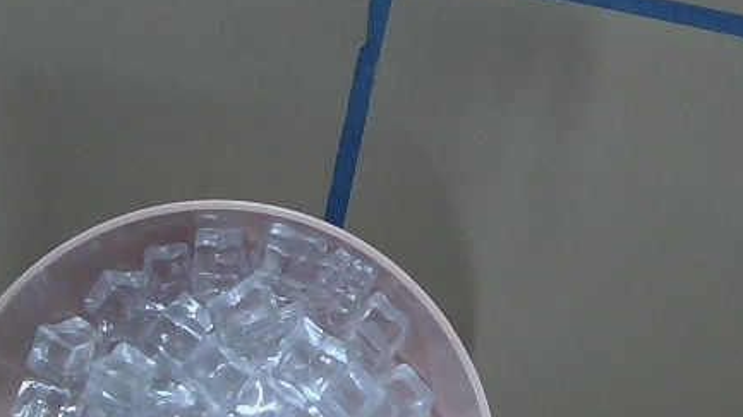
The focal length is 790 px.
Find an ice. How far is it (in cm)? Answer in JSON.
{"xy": [62, 350], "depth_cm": 32.5}
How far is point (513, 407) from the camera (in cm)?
37.7
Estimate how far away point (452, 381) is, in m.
0.30
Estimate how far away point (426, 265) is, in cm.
37.7
